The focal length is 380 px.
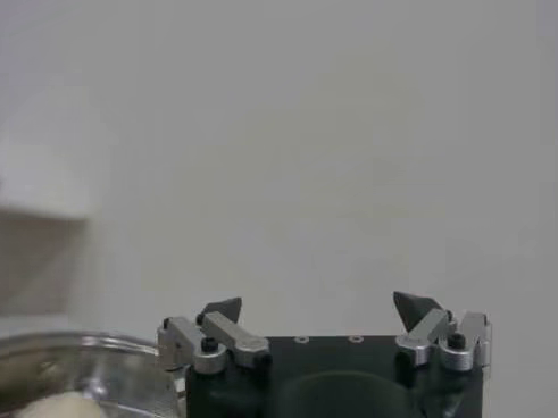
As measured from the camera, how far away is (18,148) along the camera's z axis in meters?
1.00

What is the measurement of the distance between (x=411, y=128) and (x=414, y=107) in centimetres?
3.5

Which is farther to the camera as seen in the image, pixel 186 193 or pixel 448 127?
pixel 186 193

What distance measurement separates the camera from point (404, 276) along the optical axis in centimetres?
54.5

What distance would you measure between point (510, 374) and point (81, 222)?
2.894 feet

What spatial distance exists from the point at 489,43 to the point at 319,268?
42.0cm

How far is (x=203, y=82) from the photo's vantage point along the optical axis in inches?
29.69

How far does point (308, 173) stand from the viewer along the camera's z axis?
0.62 m

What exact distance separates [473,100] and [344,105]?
19.7 centimetres

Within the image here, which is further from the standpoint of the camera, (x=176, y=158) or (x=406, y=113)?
(x=176, y=158)

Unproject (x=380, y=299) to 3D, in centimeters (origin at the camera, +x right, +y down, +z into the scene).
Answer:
(15.1, 13.5, 54.8)

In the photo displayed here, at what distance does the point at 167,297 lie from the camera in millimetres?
717

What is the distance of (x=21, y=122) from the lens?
1.00 m

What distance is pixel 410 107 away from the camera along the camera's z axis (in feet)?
1.88

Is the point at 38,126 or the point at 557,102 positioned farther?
the point at 38,126

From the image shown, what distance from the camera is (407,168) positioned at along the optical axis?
0.56m

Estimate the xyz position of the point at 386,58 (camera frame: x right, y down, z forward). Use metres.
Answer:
(0.177, -0.246, 0.605)

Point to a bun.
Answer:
(63, 408)
